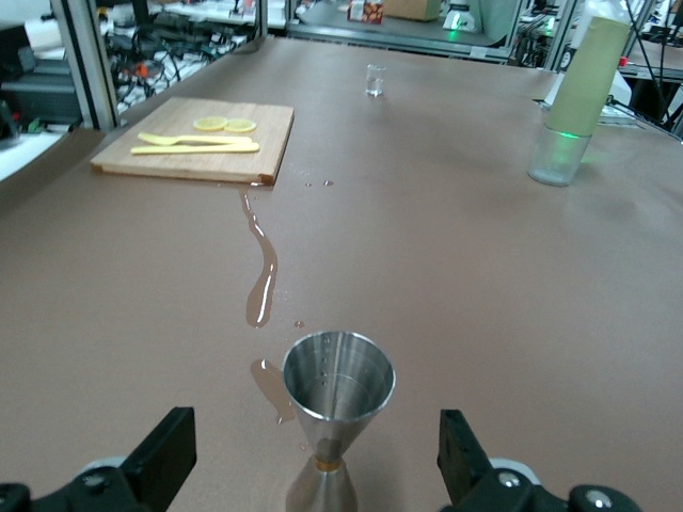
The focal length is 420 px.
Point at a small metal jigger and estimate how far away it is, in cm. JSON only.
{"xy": [339, 379], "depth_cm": 19.4}
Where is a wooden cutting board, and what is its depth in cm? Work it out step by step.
Location: (174, 117)
Edge pixels: (124, 134), (286, 145)
Size in the image = √((286 - 124)² + (145 - 134)²) = 162 px
Actual size ≈ 24.1 cm
Depth = focal length · actual size / size in the image = 420 · 24.1 / 162 = 62.5 cm
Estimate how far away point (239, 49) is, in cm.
134.8
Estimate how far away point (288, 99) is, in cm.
91.9
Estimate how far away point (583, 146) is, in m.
0.631
